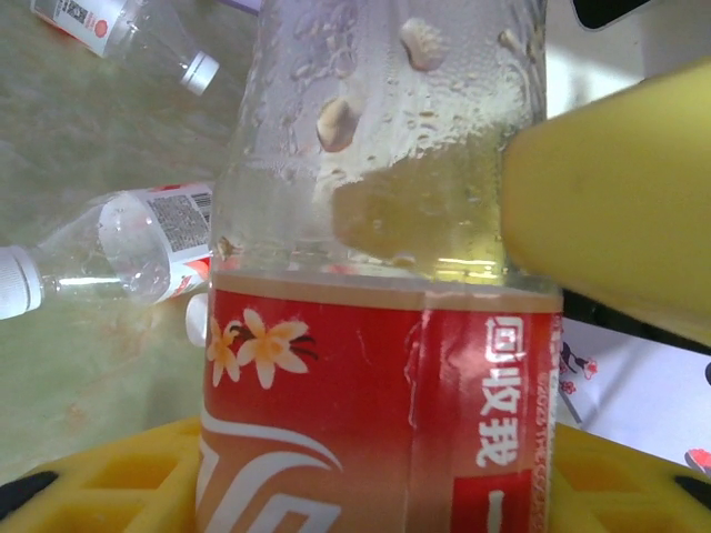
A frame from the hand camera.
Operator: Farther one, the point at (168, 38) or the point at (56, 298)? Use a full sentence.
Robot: Ranking the point at (168, 38) and the point at (56, 298) by depth, the farther comes out as the point at (168, 38).
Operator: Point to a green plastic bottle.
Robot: I can't answer that: there isn't a green plastic bottle in the photo.
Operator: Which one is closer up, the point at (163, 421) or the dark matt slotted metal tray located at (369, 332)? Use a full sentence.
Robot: I don't see a dark matt slotted metal tray.
